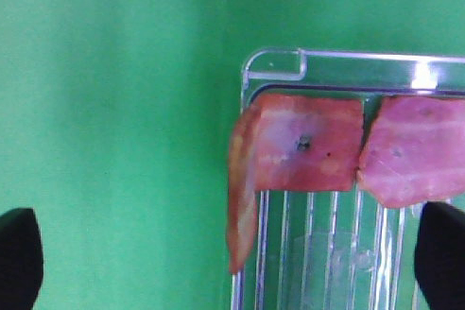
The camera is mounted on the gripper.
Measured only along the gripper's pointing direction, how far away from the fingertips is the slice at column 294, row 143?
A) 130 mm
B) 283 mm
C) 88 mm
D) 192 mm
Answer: C) 88 mm
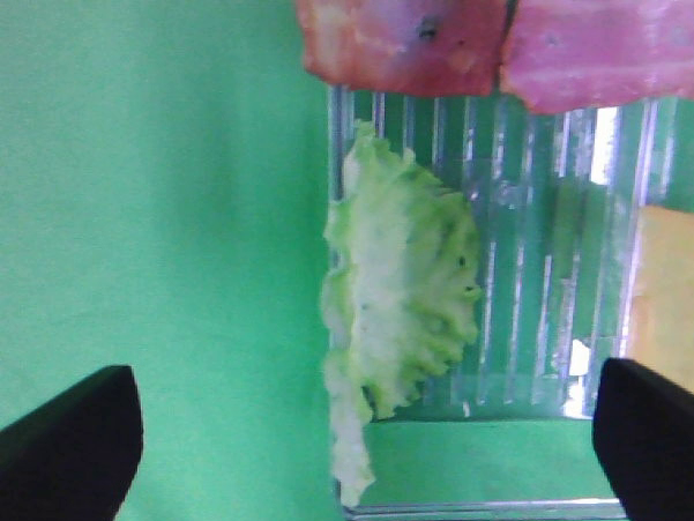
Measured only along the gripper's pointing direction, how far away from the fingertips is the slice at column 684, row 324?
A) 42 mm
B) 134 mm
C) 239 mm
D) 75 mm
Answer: D) 75 mm
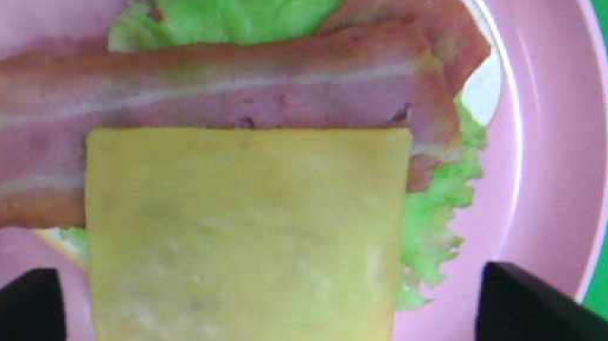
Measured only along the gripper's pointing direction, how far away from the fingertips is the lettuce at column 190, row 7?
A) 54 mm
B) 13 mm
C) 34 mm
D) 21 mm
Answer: A) 54 mm
